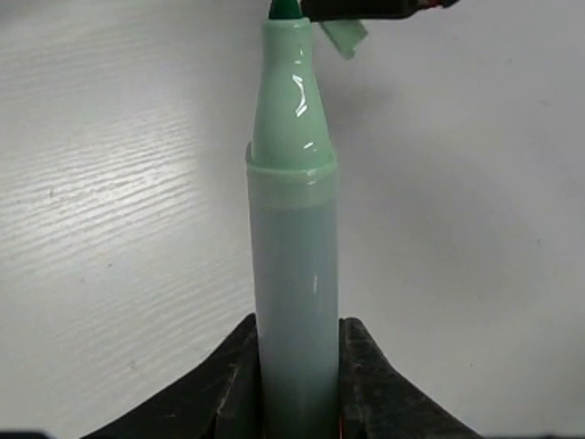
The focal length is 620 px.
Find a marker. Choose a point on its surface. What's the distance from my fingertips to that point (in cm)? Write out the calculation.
Where the fingertips would meet: at (304, 328), depth ~ 14.9 cm
Marker: at (290, 156), depth ~ 9.4 cm
Ahead = object depth - fingertip depth = 9.4 - 14.9 = -5.5 cm
Right of the fingertips ~ 0.0 cm
Down from the fingertips ~ -3.2 cm
Straight-line distance = sqrt(ahead**2 + right**2 + down**2) = sqrt((-5.5)**2 + 0.0**2 + (-3.2)**2) = 6.4 cm
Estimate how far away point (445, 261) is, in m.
0.42
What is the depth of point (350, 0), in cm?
34.7
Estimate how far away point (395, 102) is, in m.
0.43
